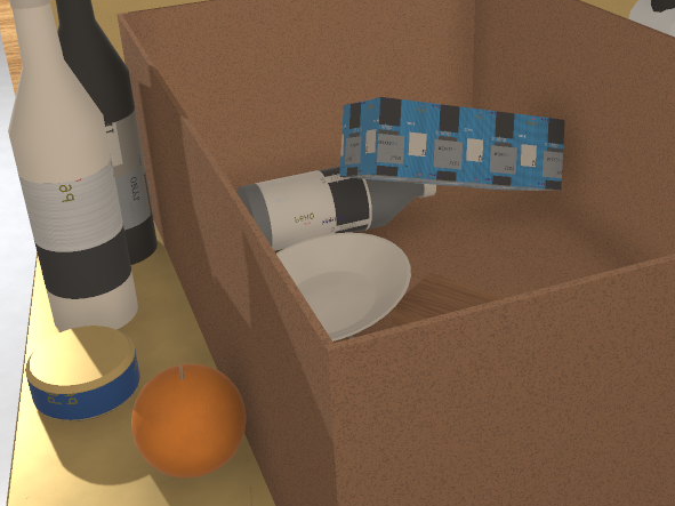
Prompt: need distance the bottle at <66, 175> to the can at <82, 372>
Response: That's roughly 16 centimetres.

Prompt: What's the z-distance of pixel <339, 482> from the camera?
Response: Roughly 42 centimetres from the viewpoint.

Prompt: The can at <82, 372> — depth?
Response: About 68 centimetres from the camera.

Prompt: In this picture, how far from the camera is the bottle at <66, 175>?
Response: Close to 70 centimetres.

